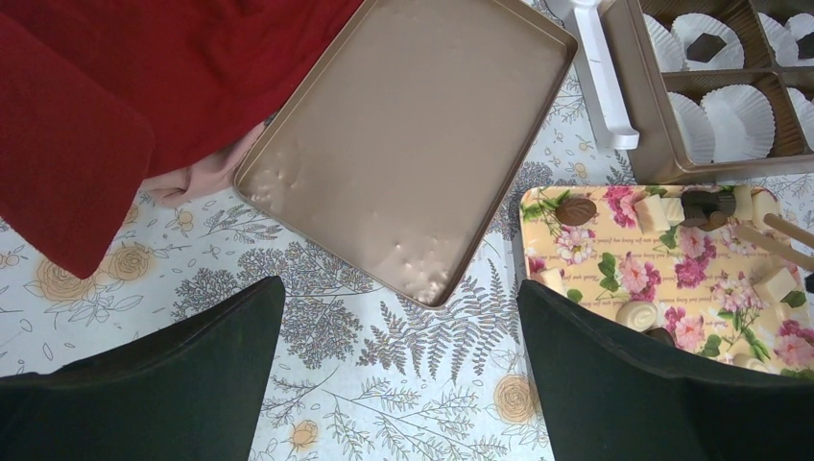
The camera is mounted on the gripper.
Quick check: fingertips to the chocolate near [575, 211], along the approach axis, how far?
~180mm
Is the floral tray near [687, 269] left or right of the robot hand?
right
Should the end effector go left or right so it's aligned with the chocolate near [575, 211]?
right
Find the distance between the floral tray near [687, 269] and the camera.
~400mm
